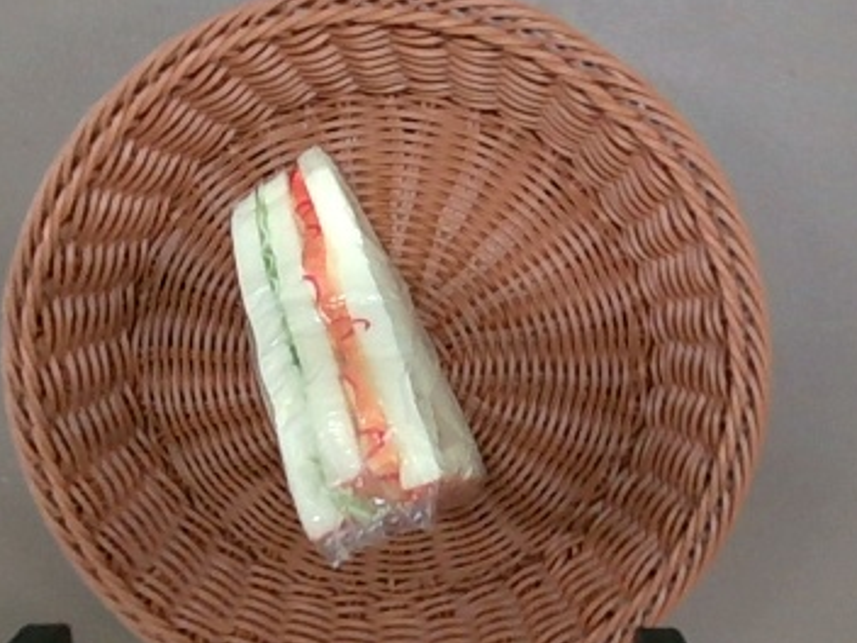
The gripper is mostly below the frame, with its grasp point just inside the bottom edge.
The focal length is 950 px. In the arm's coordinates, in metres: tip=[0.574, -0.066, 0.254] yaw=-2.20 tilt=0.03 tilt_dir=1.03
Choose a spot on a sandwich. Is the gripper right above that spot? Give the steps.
Sandwich: pixel (349, 366)
Spot straight below the gripper: (402, 436)
Gap right in the image ≈ -0.018 m
Gap up in the image ≈ 0.018 m
Image right, in the arm's axes = (cos(yaw), sin(yaw)) = (cos(-2.20), sin(-2.20)) = (-0.589, -0.808)
Image up, in the arm's axes = (-sin(yaw), cos(yaw)) = (0.808, -0.589)
Move = gap right × image right + gap up × image up = -0.018 × (-0.589, -0.808) + 0.018 × (0.808, -0.589) = (0.025, 0.004) m
New position = tip + move = (0.574, -0.066) + (0.025, 0.004) = (0.599, -0.062) m
Length of the move = √(0.025² + 0.004²) = 0.025 m
Lined up (within 0.02 m)? 0.025 ≥ 0.02, so no
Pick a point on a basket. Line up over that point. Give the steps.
Basket: pixel (668, 471)
Spot straight below the gripper: (402, 436)
Gap right in the image ≈ 0.103 m
Gap up in the image ≈ -0.039 m
Image right, in the arm's axes = (cos(yaw), sin(yaw)) = (cos(-2.20), sin(-2.20)) = (-0.589, -0.808)
Image up, in the arm's axes = (-sin(yaw), cos(yaw)) = (0.808, -0.589)
Move = gap right × image right + gap up × image up = 0.103 × (-0.589, -0.808) + (-0.039) × (0.808, -0.589) = (-0.092, -0.060) m
New position = tip + move = (0.574, -0.066) + (-0.092, -0.060) = (0.482, -0.126) m
Length of the move = √((-0.092)² + (-0.060)²) = 0.110 m
Lined up to begin with (within 0.02 m)? 0.110 ≥ 0.02, so no
